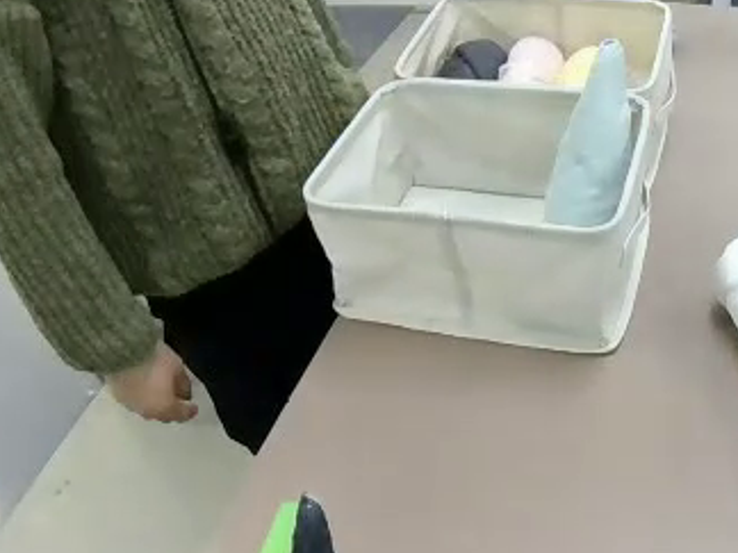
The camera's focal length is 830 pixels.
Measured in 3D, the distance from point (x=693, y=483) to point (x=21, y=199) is 56 centimeters.
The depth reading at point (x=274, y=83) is 73 centimeters.
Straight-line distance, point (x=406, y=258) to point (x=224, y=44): 24 centimeters.
